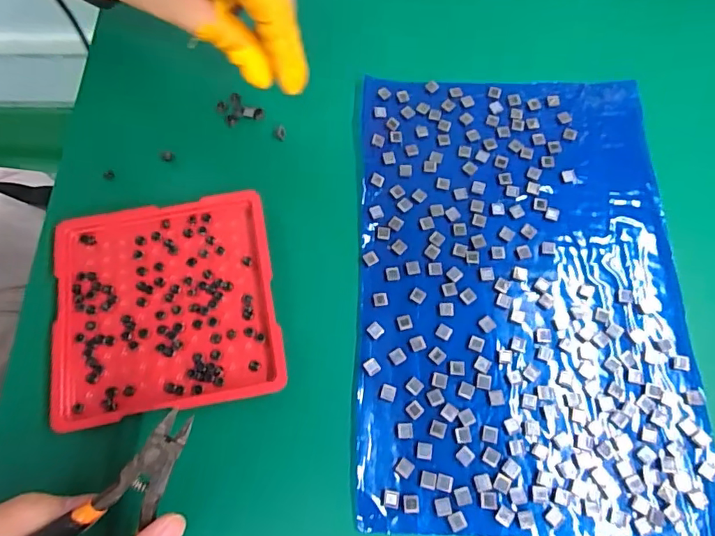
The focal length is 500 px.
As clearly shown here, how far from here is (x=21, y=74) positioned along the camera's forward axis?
1122 mm

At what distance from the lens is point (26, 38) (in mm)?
1017

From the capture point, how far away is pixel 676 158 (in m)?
0.359

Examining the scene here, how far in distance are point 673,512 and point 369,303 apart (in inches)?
5.79

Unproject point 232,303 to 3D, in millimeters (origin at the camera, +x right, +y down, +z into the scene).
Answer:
(-59, 17, 235)

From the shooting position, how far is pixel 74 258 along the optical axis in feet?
0.784

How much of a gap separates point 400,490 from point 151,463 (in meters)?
0.098

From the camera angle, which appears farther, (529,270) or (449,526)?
(529,270)

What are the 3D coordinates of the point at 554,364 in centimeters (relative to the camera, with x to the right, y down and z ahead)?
(8.8, 4.3, 22.8)

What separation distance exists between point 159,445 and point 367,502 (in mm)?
86

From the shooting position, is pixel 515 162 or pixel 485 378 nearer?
pixel 485 378

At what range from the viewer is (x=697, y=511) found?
0.676 feet

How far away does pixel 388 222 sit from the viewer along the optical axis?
251 mm

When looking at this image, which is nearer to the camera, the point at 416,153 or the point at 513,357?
the point at 513,357

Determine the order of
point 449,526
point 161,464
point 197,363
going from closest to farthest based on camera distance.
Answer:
point 161,464
point 449,526
point 197,363

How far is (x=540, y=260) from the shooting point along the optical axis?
24.5cm

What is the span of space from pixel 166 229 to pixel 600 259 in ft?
0.698

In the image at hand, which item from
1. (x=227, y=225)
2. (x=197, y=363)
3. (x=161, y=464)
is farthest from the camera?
(x=227, y=225)

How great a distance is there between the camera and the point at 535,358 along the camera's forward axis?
0.752 feet

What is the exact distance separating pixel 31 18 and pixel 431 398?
3.837 feet

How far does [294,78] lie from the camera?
0.758 feet

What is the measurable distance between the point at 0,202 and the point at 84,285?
0.218 meters

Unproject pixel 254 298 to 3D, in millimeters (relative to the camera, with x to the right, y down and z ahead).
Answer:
(-49, 14, 235)
